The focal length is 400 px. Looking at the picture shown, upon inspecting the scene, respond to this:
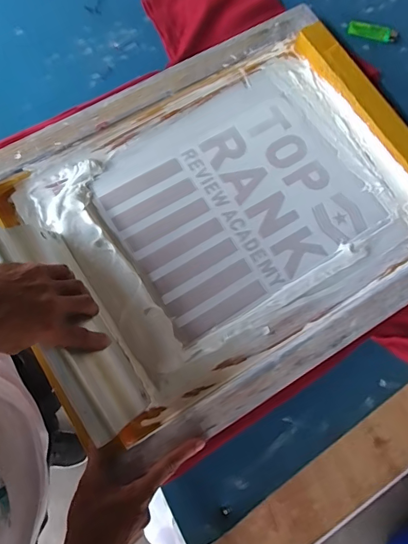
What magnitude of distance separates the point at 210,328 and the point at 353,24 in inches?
22.22

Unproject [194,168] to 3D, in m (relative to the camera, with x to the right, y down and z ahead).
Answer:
(-0.022, -0.154, 0.594)

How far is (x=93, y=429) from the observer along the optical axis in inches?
14.97

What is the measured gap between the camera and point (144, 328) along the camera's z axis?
519 millimetres

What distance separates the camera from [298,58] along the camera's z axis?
0.668m

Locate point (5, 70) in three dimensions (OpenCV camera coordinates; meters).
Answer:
(-0.313, -0.314, 0.588)

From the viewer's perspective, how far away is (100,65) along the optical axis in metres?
0.614

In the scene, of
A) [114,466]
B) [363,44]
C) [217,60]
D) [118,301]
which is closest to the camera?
[114,466]

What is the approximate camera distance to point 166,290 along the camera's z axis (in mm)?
546

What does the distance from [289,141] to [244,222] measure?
0.513ft

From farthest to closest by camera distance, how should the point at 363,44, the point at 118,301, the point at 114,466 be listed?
the point at 363,44 → the point at 118,301 → the point at 114,466

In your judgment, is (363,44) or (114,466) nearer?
(114,466)

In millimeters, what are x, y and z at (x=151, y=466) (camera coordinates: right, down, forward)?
(-65, 217, 454)

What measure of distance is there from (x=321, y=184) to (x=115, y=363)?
1.300ft

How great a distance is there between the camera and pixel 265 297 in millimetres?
562

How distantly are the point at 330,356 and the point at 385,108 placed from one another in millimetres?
379

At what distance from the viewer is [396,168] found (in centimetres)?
63.4

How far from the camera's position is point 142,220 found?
56.3 cm

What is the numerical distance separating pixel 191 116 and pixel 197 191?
12.3cm

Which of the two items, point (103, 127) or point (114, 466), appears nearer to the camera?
point (114, 466)

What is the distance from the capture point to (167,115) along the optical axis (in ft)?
2.003

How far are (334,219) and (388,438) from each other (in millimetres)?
301
